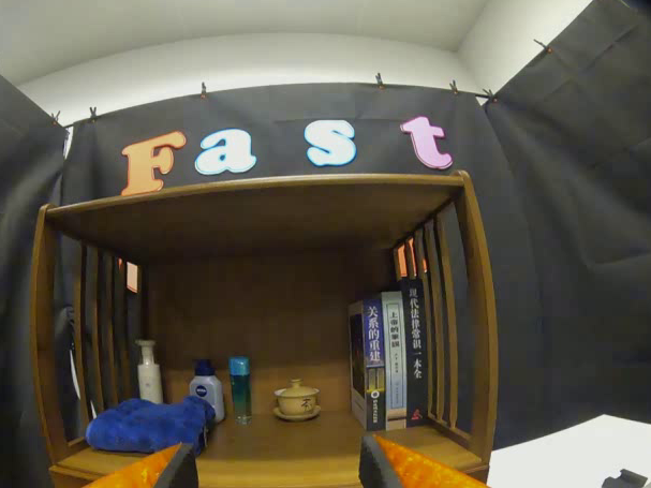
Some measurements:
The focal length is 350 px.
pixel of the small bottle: [208, 388]
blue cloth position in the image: [148, 425]
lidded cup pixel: [296, 398]
